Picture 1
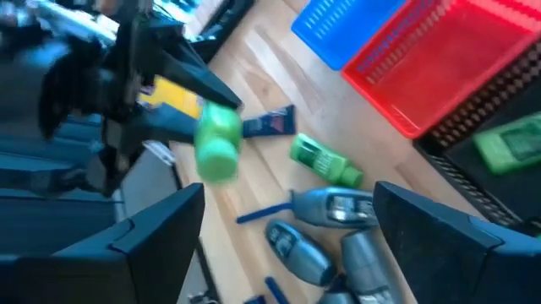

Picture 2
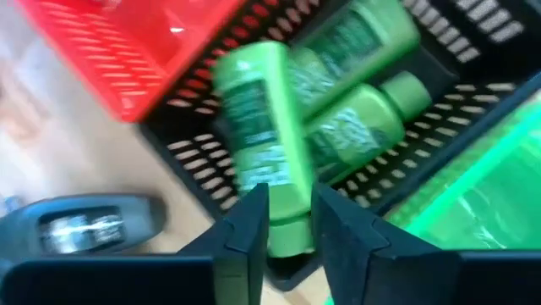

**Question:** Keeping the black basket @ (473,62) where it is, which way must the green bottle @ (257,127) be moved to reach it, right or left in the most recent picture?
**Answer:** Right.

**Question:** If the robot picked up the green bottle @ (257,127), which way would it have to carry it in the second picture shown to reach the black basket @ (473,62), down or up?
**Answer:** Up.

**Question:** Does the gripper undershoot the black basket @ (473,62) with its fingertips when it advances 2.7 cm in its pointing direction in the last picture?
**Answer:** Yes.

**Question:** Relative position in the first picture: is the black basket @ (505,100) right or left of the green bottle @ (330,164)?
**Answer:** Right.

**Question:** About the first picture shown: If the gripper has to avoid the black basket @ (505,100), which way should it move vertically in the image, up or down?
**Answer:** Down.

